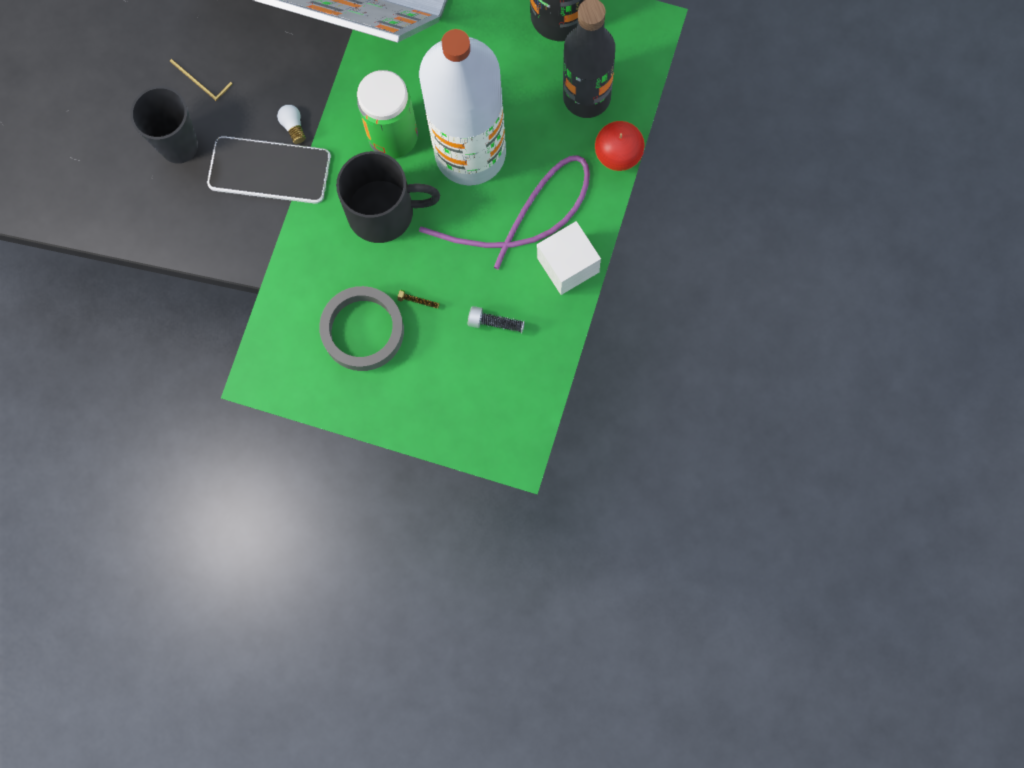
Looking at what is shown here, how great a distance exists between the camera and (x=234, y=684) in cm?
244.4

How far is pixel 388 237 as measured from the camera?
1.920 metres

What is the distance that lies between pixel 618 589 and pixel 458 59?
3.478ft

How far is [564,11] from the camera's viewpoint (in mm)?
1908

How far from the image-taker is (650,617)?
96.53 inches

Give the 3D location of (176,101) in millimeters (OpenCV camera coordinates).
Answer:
(-401, -338, 1897)

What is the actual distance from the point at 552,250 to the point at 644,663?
82.9 cm

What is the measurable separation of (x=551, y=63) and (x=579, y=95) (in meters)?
0.102

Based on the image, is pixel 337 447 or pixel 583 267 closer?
pixel 583 267

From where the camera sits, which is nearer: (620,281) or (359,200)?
(359,200)

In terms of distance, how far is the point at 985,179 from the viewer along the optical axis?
2598mm

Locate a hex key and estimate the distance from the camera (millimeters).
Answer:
[199,84], 1985 millimeters

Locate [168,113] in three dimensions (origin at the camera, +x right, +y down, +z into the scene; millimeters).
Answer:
(-418, -329, 1933)

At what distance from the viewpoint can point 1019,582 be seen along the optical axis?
2451mm

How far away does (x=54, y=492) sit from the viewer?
2.518 m

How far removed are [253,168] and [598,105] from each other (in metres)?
0.430

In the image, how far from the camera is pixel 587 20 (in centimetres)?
174.4

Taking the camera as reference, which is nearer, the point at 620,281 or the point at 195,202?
the point at 195,202
